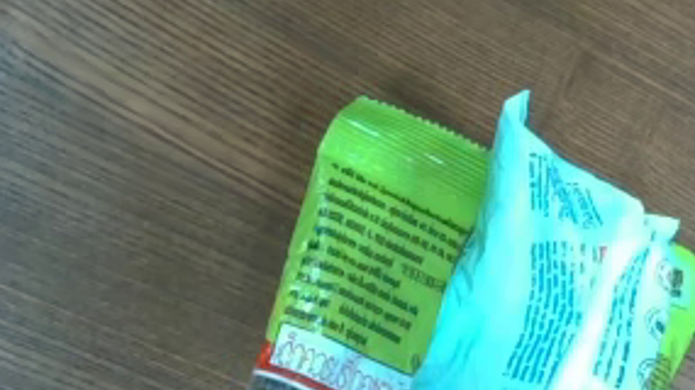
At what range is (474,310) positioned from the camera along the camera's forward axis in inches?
8.19

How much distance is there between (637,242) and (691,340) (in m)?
0.063

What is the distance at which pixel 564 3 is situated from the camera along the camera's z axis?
0.278 meters

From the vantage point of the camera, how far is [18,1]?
233mm

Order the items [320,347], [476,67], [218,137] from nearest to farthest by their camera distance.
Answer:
[320,347] < [218,137] < [476,67]

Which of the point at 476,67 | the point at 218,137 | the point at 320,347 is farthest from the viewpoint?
the point at 476,67

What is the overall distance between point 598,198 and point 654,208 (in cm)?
6.5

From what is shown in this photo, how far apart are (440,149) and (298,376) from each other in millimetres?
78

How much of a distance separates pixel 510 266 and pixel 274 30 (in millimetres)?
106

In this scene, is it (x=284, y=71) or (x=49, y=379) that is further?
(x=284, y=71)

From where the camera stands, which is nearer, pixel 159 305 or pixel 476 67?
pixel 159 305

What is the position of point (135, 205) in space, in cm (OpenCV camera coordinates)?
(-6.1, 0.3, 23.3)

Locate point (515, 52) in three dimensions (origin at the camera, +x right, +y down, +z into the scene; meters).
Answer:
(0.058, -0.049, 0.271)

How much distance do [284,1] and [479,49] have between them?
0.068 m

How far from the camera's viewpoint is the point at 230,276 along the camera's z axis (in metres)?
0.236

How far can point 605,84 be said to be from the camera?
0.277 meters

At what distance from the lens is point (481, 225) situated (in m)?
0.218

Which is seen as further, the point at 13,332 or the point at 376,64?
the point at 376,64

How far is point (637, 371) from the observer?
20.7cm

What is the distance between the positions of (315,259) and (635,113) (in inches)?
5.19

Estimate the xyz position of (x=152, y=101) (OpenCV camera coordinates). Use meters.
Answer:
(-0.058, -0.028, 0.238)

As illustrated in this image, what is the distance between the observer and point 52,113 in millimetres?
231

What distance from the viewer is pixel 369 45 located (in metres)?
0.258
